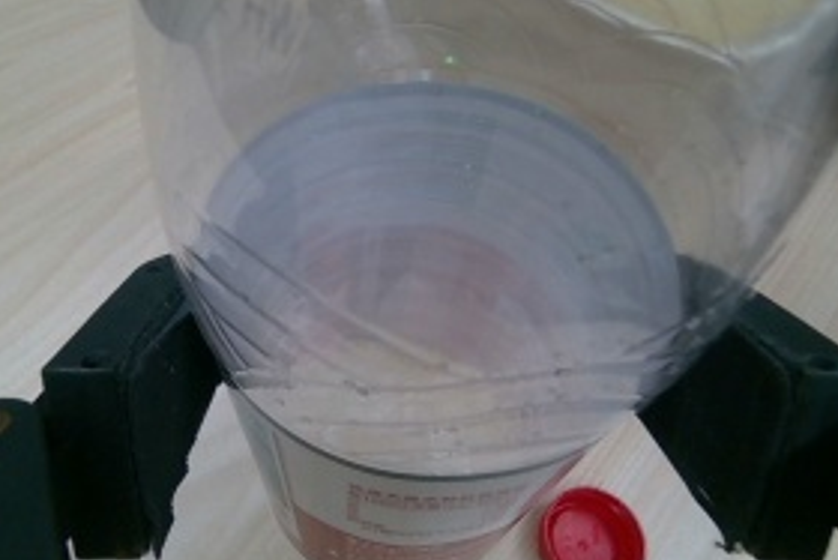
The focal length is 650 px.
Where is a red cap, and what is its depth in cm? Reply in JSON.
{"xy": [591, 531], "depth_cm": 21.8}
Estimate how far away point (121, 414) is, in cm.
7.0
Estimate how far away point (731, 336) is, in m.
0.080
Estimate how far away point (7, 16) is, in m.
0.360
